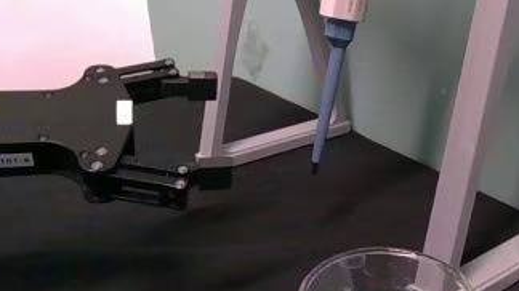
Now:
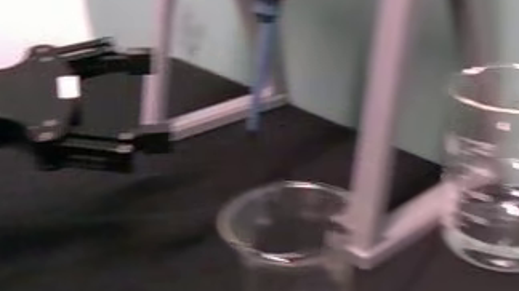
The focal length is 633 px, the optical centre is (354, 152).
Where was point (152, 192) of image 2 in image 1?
[207, 222]
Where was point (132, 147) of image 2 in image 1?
[188, 182]
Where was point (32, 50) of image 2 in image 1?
[90, 70]
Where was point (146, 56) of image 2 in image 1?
[210, 83]
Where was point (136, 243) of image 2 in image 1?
[187, 280]
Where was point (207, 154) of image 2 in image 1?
[265, 182]
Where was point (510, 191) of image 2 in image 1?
out of view
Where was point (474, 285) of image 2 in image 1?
out of view
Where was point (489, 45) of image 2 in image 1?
out of view
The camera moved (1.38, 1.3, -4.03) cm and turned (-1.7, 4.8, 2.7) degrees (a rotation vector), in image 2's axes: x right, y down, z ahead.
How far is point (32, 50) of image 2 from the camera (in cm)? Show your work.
Match in image 1: (90, 70)
Lens distortion: small
With the camera's turn undone = (90, 70) rotated by (1.7, -4.8, -2.7) degrees = (20, 62)
Disparity in x = 20 − 32 = -12 px
Pixels from centre = 20 − 354 = -334 px
Depth = (focal length × move right − pixels from centre × move ahead) / disparity = (633 × 1.38 − (-334) × (-4.03)) / (-12) = (873.54 − 1346.02) / (-12) = -472.48 / (-12) = 39.4 cm
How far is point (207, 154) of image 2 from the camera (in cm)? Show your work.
Match in image 1: (265, 182)
Lens distortion: small
With the camera's turn undone = (265, 182) rotated by (1.7, -4.8, -2.7) degrees = (211, 169)
Disparity in y = 169 − 154 = 15 px
Pixels from centre = 169 − 152 = 17 px
Depth = (focal length × move down − pixels from centre × move ahead) / disparity = (633 × 1.3 − 17 × (-4.03)) / 15 = (822.9 − (-68.51)) / 15 = 891.41 / 15 = 59.4 cm
